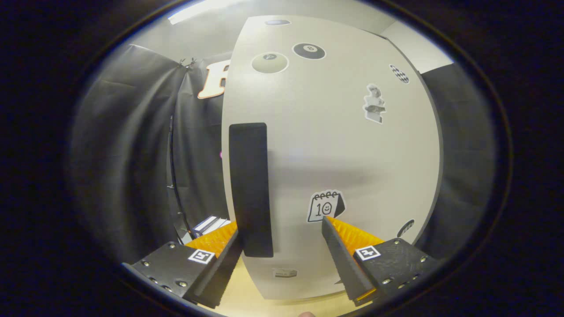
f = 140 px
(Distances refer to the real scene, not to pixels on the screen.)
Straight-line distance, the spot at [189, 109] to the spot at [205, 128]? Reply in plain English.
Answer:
Roughly 0.235 meters.
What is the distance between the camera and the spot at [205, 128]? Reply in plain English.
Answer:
Somewhere near 0.726 meters.
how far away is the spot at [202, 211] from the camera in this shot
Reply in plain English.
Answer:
Depth: 0.745 meters.
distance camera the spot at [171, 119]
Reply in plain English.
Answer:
Maybe 0.661 meters.
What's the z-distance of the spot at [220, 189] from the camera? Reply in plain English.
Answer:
Approximately 0.736 meters.
